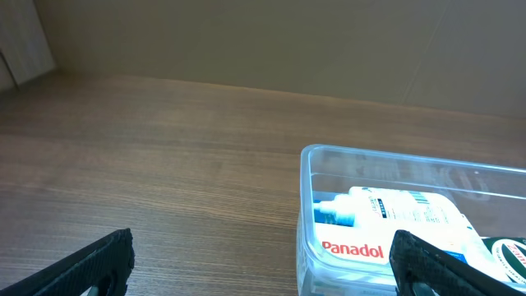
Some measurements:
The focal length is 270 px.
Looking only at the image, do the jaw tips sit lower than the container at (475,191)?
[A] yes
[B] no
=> [A]
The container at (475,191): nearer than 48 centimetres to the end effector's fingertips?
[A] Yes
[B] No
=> [A]
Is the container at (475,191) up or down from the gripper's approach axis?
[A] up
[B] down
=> [B]
